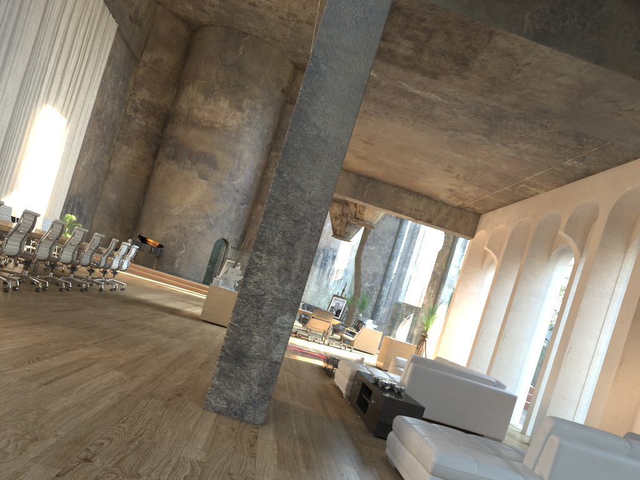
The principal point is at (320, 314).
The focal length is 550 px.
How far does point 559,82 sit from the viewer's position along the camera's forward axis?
14.7ft

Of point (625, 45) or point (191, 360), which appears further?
point (191, 360)

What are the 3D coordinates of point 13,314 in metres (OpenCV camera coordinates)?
(-2.95, 0.00, 5.29)

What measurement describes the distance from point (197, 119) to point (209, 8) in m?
4.47

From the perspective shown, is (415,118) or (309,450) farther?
(415,118)

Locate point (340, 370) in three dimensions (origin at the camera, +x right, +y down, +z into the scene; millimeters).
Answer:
(260, 724, 7020)

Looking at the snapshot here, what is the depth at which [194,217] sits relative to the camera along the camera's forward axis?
24.5 meters

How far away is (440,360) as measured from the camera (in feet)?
28.9

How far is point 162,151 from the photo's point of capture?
83.1 ft

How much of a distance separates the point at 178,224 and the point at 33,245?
47.8 feet

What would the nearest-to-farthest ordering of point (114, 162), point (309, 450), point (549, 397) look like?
point (309, 450), point (549, 397), point (114, 162)

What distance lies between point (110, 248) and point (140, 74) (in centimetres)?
1730

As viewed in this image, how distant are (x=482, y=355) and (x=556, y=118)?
18.6 ft

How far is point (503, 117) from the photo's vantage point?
6815 millimetres

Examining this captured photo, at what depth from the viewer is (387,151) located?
9.53 m

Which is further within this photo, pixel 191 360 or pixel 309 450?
pixel 191 360

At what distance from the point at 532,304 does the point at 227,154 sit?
61.2ft

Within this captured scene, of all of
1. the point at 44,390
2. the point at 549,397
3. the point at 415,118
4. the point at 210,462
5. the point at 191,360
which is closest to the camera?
the point at 210,462

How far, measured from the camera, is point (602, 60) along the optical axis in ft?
13.4

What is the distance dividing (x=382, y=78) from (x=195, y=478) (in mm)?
5731

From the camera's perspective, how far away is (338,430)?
4576 millimetres

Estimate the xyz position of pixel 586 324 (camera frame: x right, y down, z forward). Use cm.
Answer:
(347, 14, 714)

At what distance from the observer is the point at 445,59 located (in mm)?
4667
